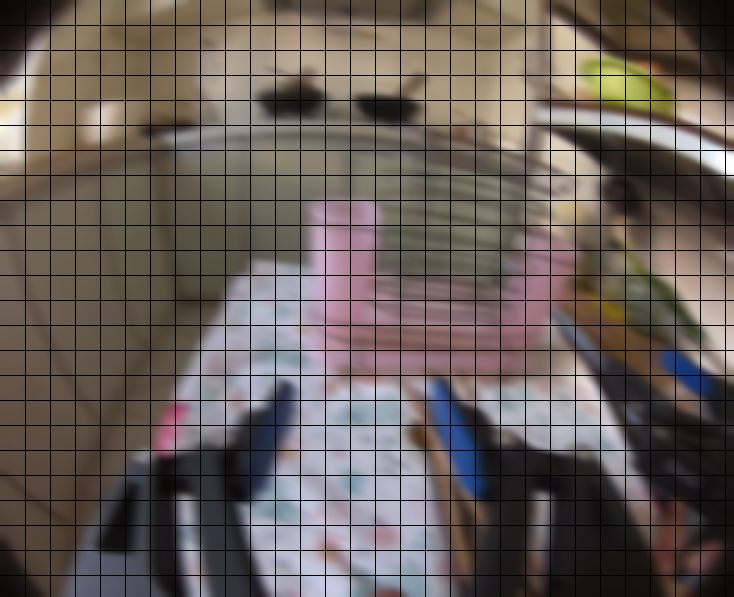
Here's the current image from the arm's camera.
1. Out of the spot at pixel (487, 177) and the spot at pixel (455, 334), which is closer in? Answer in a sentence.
Pretty sure it's the spot at pixel (455, 334).
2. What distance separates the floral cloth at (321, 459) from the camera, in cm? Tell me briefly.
Roughly 21.3cm from the viewpoint.
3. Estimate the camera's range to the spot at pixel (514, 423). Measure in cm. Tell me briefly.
Looks like 24.8cm.
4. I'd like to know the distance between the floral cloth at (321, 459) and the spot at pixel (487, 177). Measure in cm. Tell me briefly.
112.1cm or so.
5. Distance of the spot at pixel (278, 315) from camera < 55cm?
Yes.
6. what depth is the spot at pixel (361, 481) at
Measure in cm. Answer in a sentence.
That's 19.8cm.
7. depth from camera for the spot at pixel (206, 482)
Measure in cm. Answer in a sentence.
The camera is 5.4cm from the spot at pixel (206, 482).
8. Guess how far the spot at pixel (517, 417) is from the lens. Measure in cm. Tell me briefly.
25.4cm.
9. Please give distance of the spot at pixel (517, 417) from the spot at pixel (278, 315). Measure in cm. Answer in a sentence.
It's about 31.1cm.
